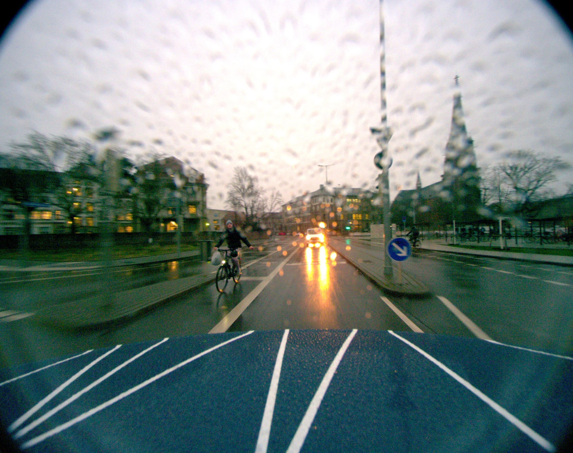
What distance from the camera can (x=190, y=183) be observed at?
53256 millimetres

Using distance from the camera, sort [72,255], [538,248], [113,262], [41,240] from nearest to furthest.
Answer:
[113,262], [72,255], [538,248], [41,240]

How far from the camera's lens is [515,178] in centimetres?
5030

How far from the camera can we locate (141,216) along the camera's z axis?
46.3m

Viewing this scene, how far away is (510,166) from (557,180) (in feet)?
27.8

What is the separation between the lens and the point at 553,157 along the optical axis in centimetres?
4675

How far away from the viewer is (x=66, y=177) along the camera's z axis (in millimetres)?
30740

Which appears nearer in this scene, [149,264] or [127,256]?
[149,264]

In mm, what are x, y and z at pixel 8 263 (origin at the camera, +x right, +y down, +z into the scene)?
(-17509, 2168, 12624)

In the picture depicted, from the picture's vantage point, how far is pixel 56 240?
33895mm

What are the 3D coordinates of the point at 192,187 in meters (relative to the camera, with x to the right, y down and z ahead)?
(-24.45, -10.69, 51.51)

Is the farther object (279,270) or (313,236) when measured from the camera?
(313,236)

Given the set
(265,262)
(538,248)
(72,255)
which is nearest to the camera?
(265,262)

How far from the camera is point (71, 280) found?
8445 mm

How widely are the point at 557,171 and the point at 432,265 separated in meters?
71.1

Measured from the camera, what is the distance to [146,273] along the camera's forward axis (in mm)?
9675

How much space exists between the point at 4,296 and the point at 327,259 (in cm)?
1213

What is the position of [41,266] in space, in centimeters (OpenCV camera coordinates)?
(-1417, 215, 1157)

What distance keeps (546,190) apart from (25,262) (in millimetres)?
84451

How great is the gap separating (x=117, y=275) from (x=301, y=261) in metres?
8.82

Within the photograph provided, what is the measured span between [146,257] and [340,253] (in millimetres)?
14375

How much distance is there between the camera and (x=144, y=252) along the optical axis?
56.8 feet

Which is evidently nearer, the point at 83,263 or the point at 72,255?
the point at 83,263
